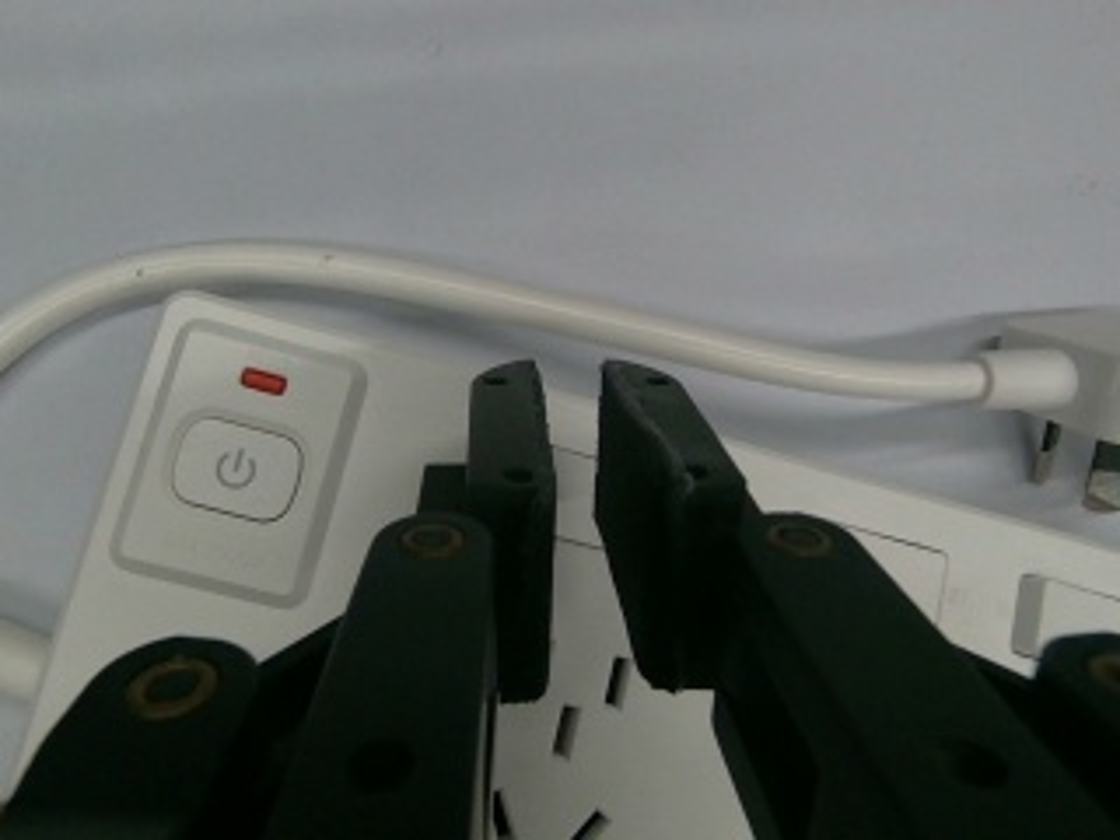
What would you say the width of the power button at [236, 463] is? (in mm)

18 millimetres.

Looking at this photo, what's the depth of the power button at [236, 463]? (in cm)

11.2 centimetres.

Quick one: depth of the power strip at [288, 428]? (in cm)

11.4 centimetres.

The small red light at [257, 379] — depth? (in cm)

11.4 centimetres.

